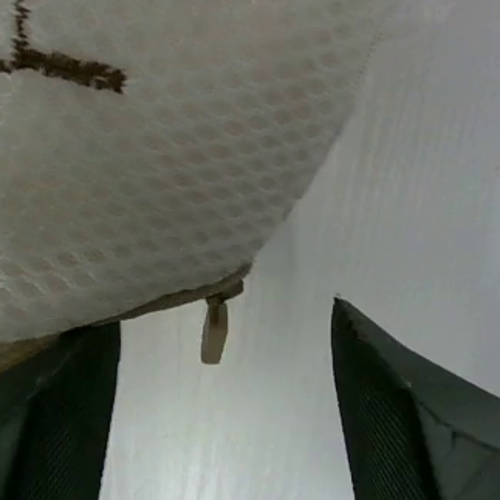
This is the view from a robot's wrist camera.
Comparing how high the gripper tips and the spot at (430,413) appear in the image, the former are higher.
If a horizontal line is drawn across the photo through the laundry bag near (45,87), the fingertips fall below it.
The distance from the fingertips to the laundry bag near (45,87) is 0.08 m.
